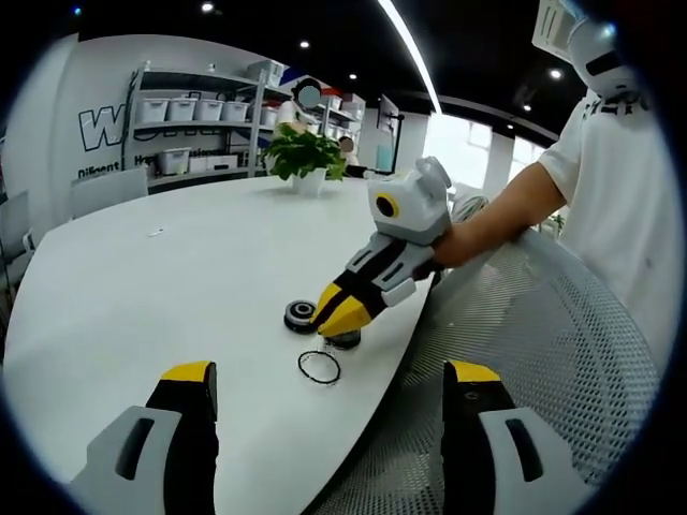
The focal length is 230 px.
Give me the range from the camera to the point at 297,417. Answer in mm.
159mm.

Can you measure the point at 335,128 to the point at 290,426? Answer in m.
4.439m.

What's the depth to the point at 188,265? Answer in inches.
13.2in.

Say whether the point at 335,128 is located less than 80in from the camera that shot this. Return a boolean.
False

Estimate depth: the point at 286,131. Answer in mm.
868mm.

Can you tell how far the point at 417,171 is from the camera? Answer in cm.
19.5cm.

